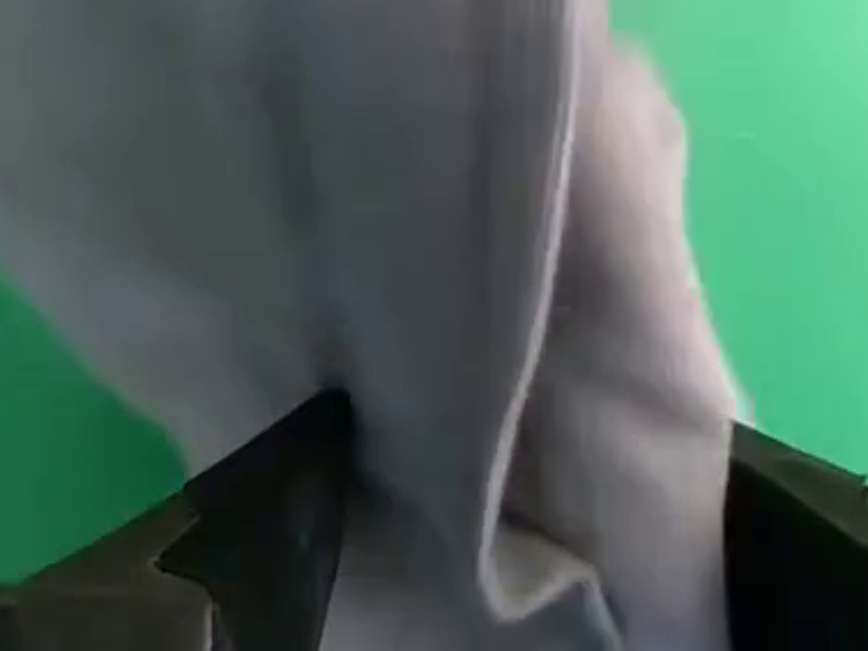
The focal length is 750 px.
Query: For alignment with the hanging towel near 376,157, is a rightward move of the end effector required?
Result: no
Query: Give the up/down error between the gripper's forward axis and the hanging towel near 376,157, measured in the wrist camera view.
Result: up by 40 millimeters
